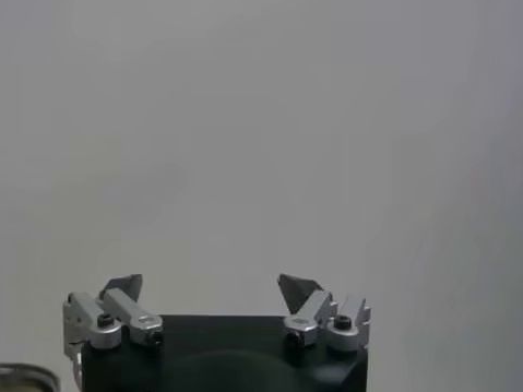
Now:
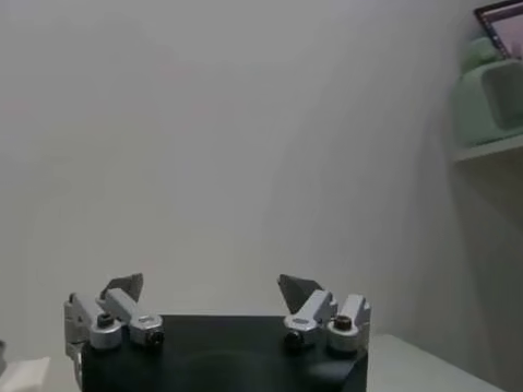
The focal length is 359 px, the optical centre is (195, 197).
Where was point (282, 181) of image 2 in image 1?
[417, 245]
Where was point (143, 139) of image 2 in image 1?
[251, 168]
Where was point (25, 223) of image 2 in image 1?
[113, 239]
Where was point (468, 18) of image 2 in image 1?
out of view
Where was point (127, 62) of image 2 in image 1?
[246, 81]
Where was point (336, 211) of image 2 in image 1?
[494, 298]
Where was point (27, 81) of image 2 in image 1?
[140, 92]
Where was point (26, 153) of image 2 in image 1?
[126, 167]
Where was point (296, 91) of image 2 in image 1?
[456, 132]
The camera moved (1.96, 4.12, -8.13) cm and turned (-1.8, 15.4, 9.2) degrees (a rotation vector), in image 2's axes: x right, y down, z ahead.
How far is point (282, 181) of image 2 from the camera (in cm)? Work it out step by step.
In image 1: (417, 245)
Lens distortion: small
With the camera's turn undone = (417, 245) rotated by (1.8, -15.4, -9.2) degrees = (303, 204)
Shift in y = 204 - 181 = 23 px
Pixels from centre = 204 - 197 = 7 px
Depth = (focal length * move down - pixels from centre * move ahead) / shift = (359 * 4.12 - 7 * (-8.13)) / 23 = (1479.08 - (-56.91)) / 23 = 1535.99 / 23 = 66.8 cm
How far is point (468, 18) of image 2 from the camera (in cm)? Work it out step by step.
In image 1: out of view, so can't triangulate
Estimated depth: about 73.3 cm
